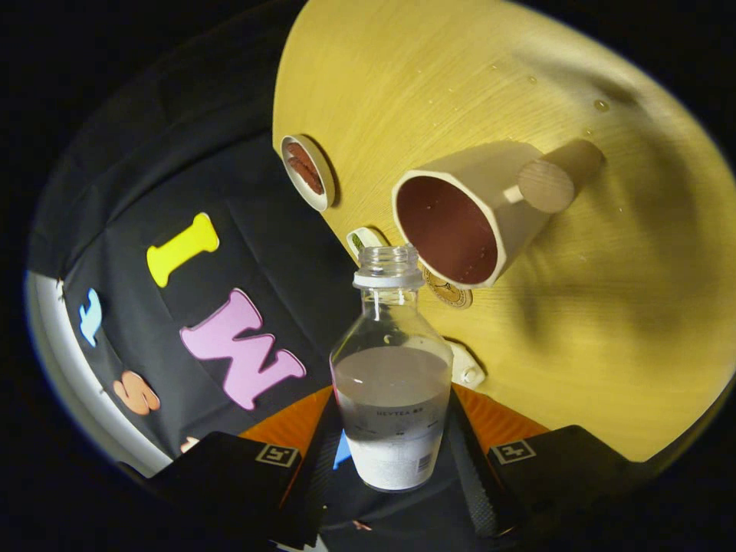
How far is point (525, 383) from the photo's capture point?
1.250ft

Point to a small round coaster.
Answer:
[451,293]

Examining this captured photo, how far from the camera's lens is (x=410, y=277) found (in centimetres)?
10.5

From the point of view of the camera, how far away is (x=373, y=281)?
104mm

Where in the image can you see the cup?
(470, 211)

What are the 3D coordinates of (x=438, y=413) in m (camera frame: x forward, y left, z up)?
(0.101, -0.032, -0.077)

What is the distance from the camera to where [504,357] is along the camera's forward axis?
39.7cm

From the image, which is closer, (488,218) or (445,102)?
(488,218)

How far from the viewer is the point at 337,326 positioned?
712 millimetres

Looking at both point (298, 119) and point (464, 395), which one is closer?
point (464, 395)

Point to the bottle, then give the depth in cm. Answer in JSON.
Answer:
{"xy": [392, 383], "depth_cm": 9.5}

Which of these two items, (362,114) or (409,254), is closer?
(409,254)

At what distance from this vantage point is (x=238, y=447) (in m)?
0.064

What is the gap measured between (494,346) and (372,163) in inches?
16.35

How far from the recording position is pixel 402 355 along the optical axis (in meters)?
0.101

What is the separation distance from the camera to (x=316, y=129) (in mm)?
380

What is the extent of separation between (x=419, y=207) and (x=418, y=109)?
14.6cm

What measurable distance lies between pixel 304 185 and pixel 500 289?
49.7 cm

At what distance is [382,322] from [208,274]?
0.756 meters

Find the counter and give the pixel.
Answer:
(626, 306)

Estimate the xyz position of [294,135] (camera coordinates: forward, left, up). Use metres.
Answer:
(0.414, 0.157, 0.322)
